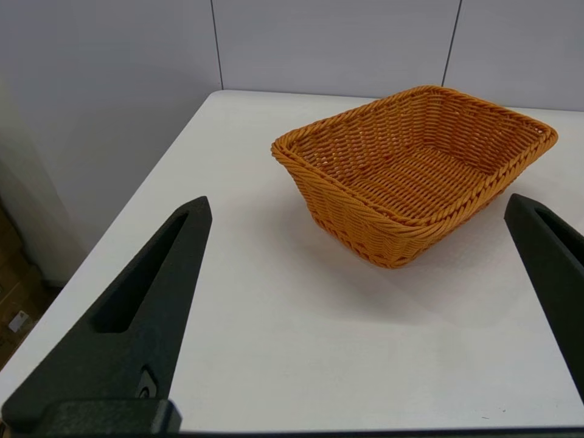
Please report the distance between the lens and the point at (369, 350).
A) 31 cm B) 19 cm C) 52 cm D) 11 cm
A) 31 cm
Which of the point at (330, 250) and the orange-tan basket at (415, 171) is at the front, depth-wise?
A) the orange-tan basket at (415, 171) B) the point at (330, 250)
B) the point at (330, 250)
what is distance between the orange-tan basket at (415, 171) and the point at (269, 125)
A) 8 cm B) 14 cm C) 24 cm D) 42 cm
C) 24 cm
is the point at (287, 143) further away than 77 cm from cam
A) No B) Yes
A) No
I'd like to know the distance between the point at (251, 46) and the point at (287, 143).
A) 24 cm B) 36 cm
B) 36 cm
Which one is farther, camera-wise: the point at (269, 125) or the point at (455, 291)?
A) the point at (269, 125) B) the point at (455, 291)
A) the point at (269, 125)
